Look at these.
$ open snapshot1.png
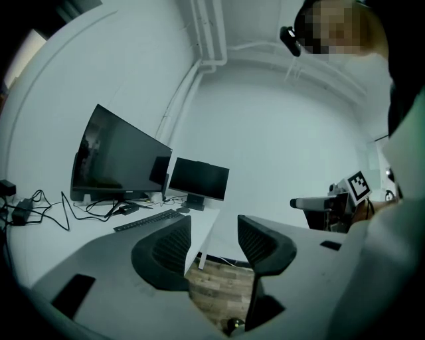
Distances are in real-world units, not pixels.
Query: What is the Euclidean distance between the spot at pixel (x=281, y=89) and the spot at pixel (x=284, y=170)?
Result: Roughly 1506 mm.
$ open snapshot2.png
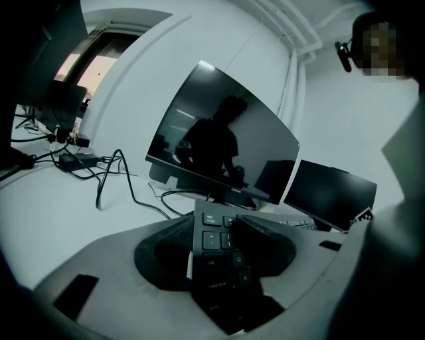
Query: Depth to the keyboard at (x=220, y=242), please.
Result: Roughly 82 mm.
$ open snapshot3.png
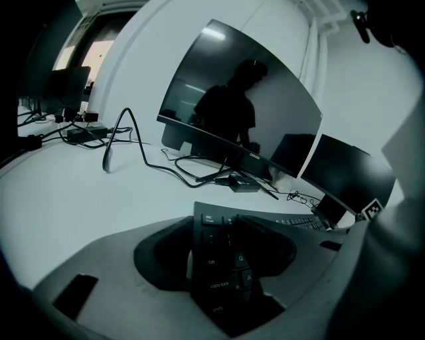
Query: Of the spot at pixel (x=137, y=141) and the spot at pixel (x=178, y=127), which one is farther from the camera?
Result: The spot at pixel (x=137, y=141).
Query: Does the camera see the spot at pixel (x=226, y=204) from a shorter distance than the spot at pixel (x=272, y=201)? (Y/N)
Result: Y.
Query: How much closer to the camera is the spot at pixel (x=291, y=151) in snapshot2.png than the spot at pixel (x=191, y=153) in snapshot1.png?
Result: 823 mm.
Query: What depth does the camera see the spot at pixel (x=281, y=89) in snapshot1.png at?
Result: Roughly 1306 mm.
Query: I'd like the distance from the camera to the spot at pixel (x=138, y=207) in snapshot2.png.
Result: Roughly 199 mm.
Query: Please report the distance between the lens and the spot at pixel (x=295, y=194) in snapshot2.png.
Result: Roughly 520 mm.
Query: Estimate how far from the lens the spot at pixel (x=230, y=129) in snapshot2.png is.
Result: Roughly 305 mm.
